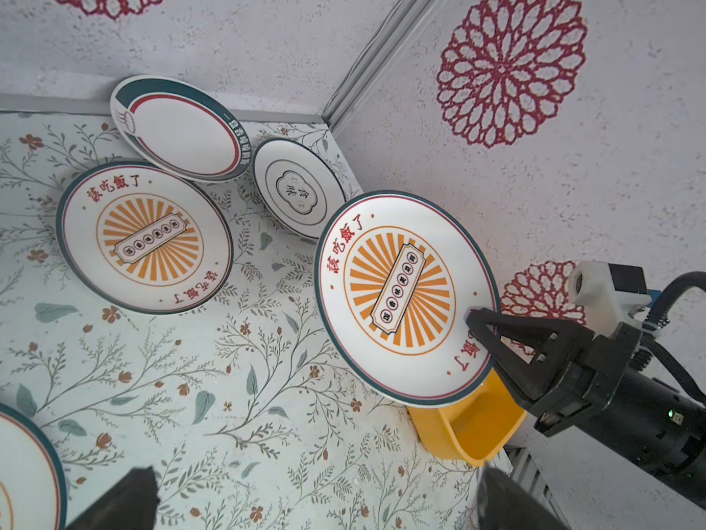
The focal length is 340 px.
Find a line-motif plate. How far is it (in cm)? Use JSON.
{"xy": [400, 267], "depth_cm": 30.8}
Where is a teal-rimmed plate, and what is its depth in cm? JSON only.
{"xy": [172, 122], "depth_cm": 47.3}
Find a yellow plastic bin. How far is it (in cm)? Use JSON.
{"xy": [472, 418], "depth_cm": 56.6}
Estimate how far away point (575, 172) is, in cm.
50.3
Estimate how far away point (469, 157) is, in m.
0.599
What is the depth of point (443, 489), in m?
0.500
